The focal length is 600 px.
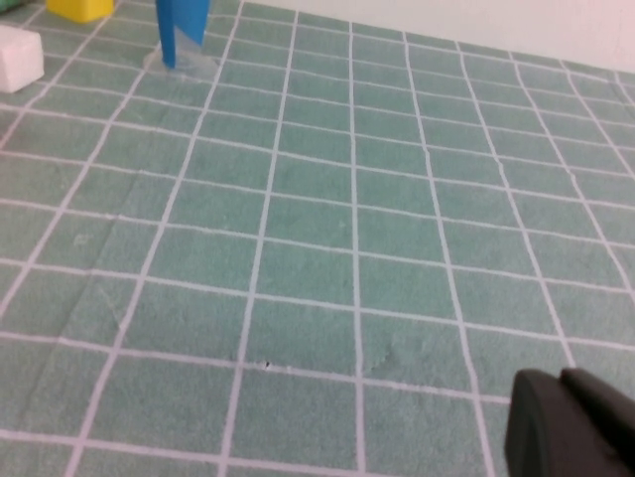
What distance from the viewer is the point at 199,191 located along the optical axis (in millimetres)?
325

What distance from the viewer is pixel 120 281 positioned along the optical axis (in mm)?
265

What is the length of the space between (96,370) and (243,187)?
0.140m

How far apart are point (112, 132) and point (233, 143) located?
7.0 centimetres

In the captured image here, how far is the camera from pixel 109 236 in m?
0.286

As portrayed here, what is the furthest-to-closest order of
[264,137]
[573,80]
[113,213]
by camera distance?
[573,80], [264,137], [113,213]

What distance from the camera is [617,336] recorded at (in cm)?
29.3

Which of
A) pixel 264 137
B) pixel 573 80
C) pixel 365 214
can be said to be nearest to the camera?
pixel 365 214

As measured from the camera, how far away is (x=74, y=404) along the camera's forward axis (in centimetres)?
21.7

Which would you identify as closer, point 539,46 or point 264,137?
point 264,137

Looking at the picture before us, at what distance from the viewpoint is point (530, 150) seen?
1.395ft

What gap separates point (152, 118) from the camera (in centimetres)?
37.3

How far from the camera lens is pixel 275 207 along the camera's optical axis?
1.070 feet

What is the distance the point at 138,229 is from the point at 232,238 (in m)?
0.046

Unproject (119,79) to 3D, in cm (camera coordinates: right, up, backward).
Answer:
(-12.7, 11.2, -40.4)

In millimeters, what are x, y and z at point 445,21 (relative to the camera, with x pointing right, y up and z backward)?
(124, 206, -553)

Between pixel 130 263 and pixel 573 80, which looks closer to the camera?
pixel 130 263

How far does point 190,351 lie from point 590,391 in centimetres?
17.1

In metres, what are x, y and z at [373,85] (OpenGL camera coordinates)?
(0.049, 0.124, -0.466)

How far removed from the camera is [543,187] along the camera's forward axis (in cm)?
38.9

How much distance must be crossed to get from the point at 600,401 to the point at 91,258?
0.229 meters

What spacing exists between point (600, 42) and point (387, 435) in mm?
488

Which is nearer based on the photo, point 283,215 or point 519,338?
point 519,338
